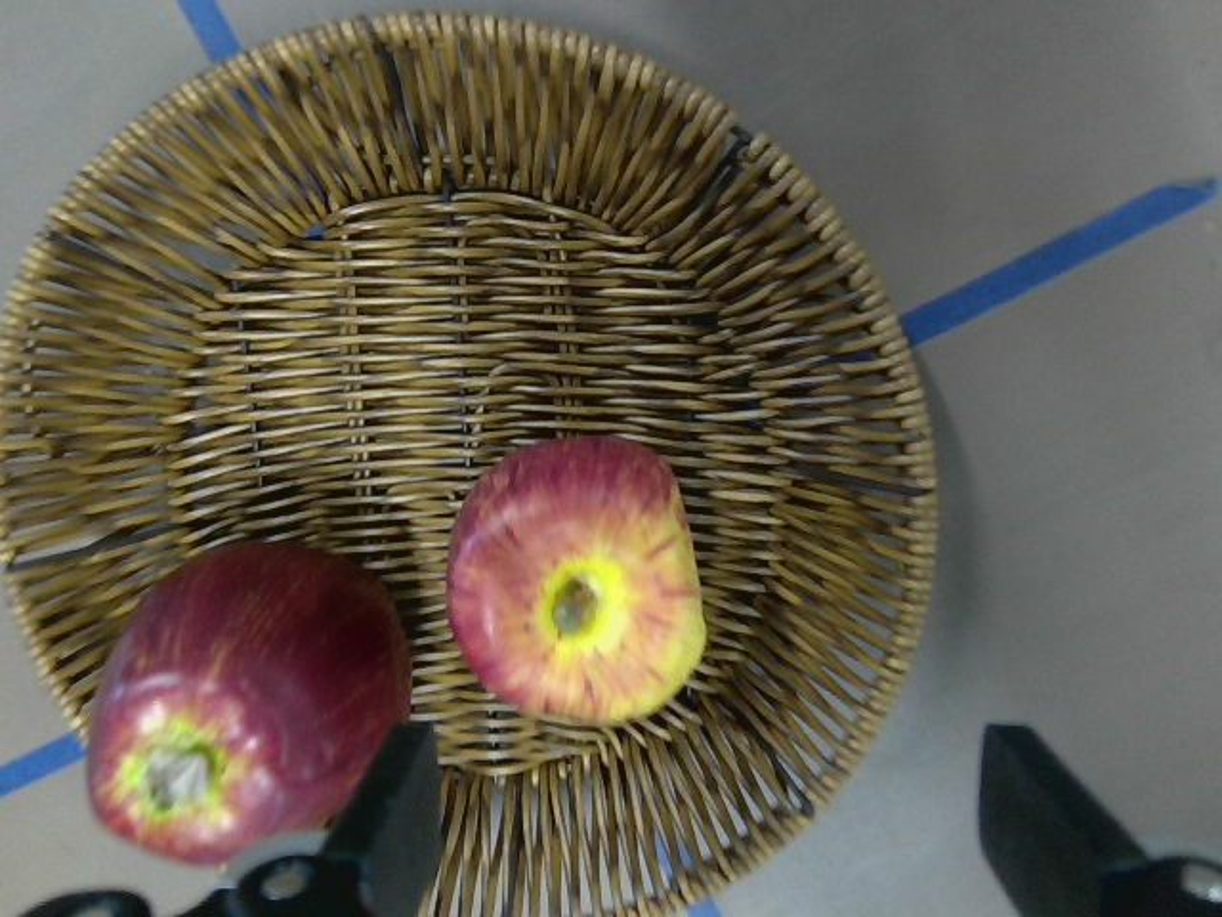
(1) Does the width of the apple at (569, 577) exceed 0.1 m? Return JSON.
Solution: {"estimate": false}
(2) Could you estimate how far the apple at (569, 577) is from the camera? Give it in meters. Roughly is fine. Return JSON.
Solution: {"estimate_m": 0.22}
